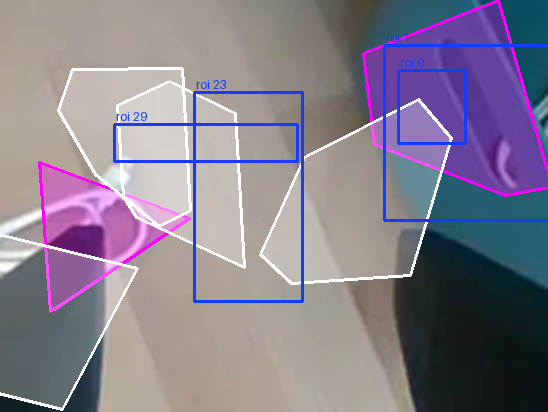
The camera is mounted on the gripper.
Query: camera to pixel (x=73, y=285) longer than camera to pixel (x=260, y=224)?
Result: no
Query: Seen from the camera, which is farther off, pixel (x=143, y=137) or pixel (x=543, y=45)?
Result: pixel (x=543, y=45)
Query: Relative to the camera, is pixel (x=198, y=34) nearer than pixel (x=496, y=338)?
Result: no
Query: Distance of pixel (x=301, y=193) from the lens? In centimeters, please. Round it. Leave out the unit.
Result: 40
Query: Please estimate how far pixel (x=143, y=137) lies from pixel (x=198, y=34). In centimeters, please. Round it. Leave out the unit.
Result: 6
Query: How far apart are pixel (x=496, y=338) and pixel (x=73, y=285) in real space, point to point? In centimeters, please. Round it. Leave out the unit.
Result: 4
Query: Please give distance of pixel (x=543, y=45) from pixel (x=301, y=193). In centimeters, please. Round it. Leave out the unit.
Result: 16
